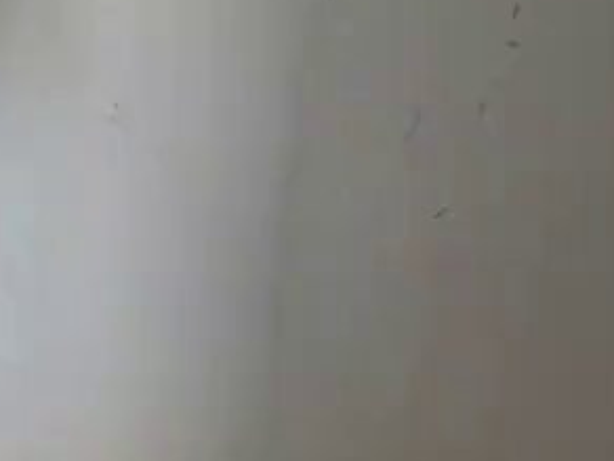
> Give me the range from the camera to the point at [123, 15].
[A] 543 mm
[B] 275 mm
A
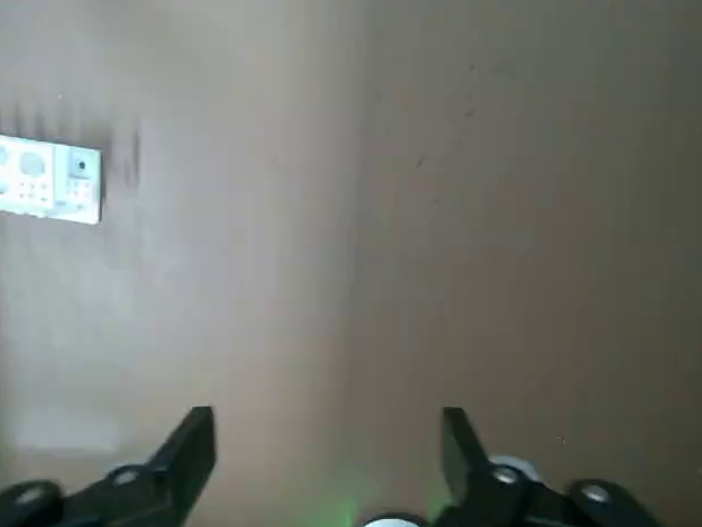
> Give me the range from the camera to the point at [235, 181].
[A] 587 mm
[B] 1178 mm
[C] 292 mm
A
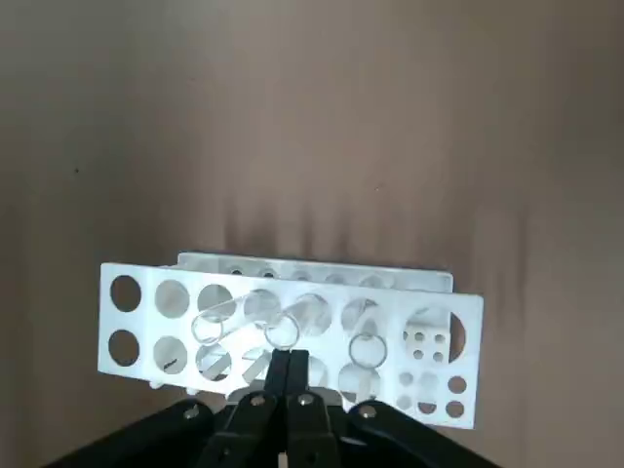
> Give me the range from the camera to the point at [69, 195].
[A] 344 mm
[B] 486 mm
A
